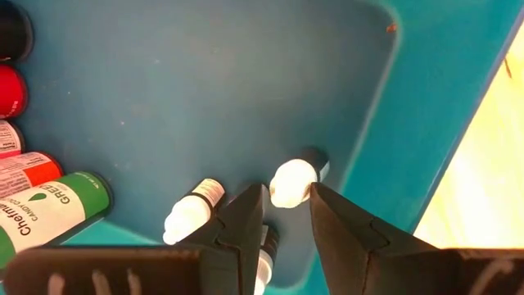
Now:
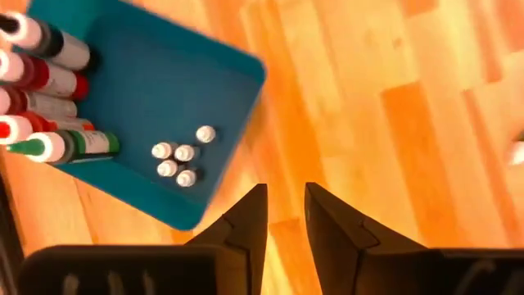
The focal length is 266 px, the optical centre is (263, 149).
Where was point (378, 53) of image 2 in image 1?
out of view
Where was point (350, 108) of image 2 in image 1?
out of view
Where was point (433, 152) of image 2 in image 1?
out of view
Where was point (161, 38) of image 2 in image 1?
out of view
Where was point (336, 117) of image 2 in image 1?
out of view
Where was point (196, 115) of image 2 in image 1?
[246, 114]
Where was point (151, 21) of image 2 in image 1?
out of view
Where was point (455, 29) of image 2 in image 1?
out of view
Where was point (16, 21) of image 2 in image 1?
out of view
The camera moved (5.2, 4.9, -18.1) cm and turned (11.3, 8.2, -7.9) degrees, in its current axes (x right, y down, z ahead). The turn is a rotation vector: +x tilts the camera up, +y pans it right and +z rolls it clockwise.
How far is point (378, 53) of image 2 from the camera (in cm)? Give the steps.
In image 1: out of view, so can't triangulate
Depth: about 30.7 cm
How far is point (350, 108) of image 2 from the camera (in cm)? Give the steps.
In image 1: out of view, so can't triangulate
Depth: about 31.0 cm
